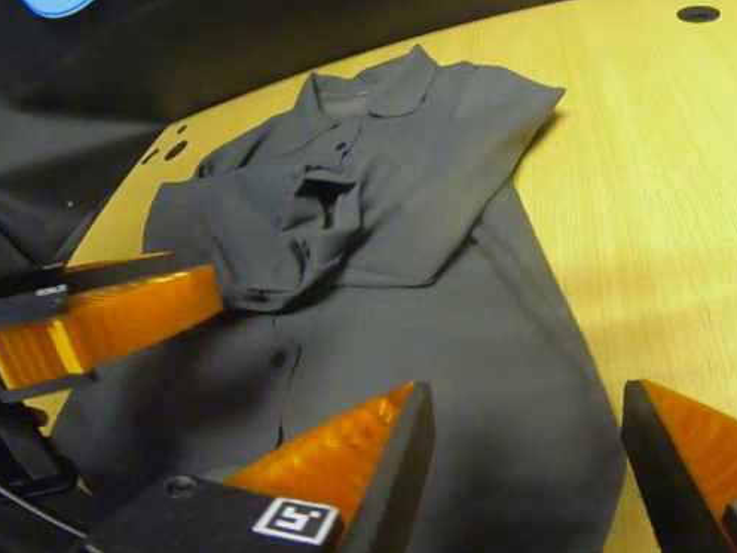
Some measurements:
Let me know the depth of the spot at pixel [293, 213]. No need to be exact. 35 cm
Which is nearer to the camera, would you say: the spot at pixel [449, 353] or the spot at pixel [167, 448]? the spot at pixel [449, 353]
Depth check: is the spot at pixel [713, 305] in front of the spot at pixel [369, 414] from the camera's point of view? no
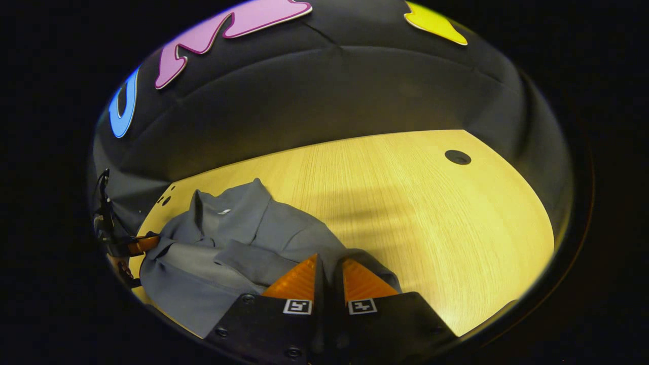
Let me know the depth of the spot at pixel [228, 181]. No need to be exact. 32 cm
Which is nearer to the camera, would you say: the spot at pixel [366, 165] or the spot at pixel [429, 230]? the spot at pixel [429, 230]
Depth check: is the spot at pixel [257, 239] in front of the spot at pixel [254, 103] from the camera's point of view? yes
